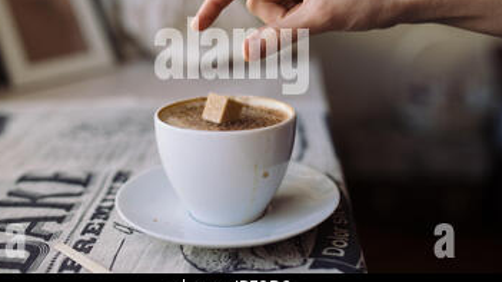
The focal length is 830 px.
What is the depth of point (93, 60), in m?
1.063
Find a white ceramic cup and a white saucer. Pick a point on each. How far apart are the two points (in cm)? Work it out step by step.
White ceramic cup: pixel (226, 165), depth ≈ 53.3 cm
White saucer: pixel (271, 228), depth ≈ 53.8 cm
Difference in the image plane ≈ 5.0 cm
Depth difference = 53.8 − 53.3 = 0.5 cm
Distance = √(difference in the image plane² + depth difference²) = √(5.0² + 0.5²) = 5.0 cm
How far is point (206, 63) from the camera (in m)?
1.007
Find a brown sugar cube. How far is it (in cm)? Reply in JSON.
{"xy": [220, 109], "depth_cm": 55.5}
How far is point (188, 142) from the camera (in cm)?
53.6
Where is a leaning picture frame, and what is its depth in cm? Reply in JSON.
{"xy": [40, 9], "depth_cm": 102.4}
